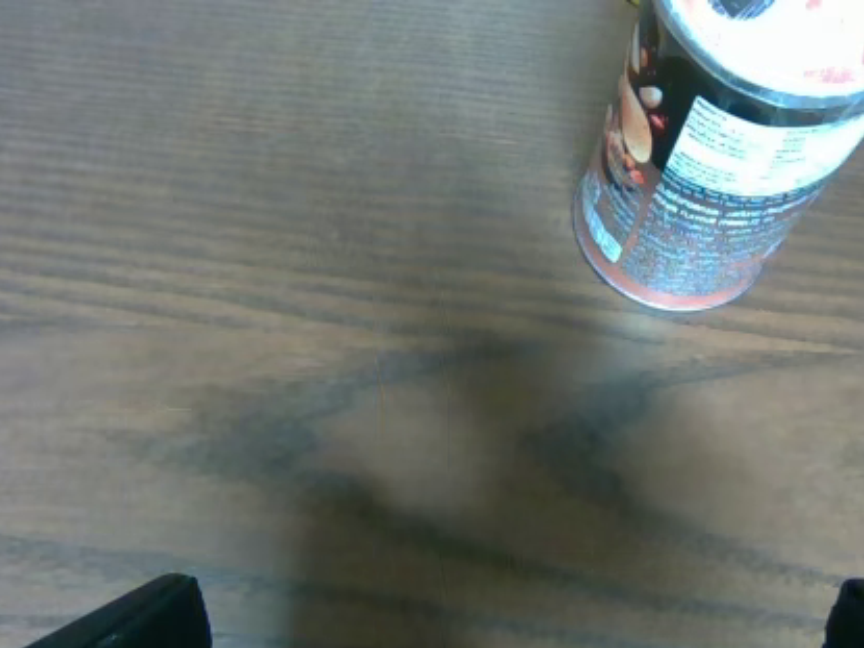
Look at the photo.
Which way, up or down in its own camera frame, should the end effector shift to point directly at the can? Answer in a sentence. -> To point right at the can, the image-frame shift for the gripper is up.
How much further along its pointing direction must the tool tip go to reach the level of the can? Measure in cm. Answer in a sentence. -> The axial distance from the jaws to the can is 7.5 cm.
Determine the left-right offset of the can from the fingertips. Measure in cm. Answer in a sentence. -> I need to move sideways to line up with the can, and the move is 5.1 cm to the right.
